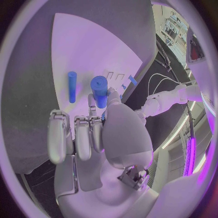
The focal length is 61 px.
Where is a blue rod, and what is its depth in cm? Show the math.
Pixel: (72, 86)
Edges: (72, 71), (72, 103)
Size in pixels = 103 - 71 = 32 px
Physical size ~ 4.8 cm
Distance = focal length * physical size / size in pixels = 61 * 4.8 / 32 = 9.2 cm
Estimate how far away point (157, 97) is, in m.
0.294
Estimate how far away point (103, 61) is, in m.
0.117
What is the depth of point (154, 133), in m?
0.861
